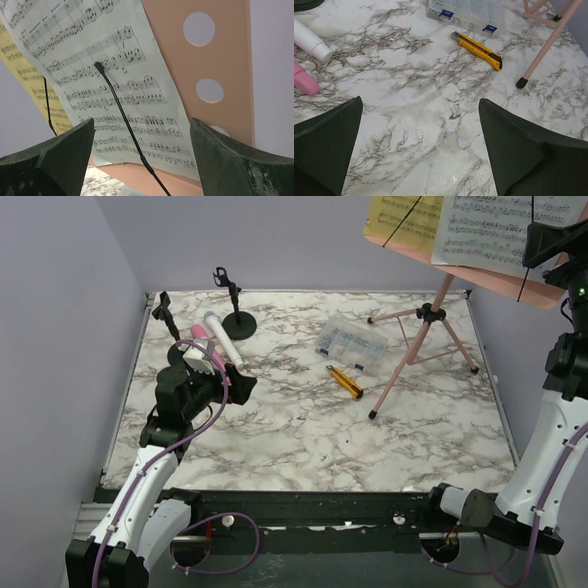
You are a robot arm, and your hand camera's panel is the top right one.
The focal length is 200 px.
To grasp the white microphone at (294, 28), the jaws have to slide left.
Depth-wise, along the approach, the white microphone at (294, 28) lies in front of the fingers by 6.9 inches.
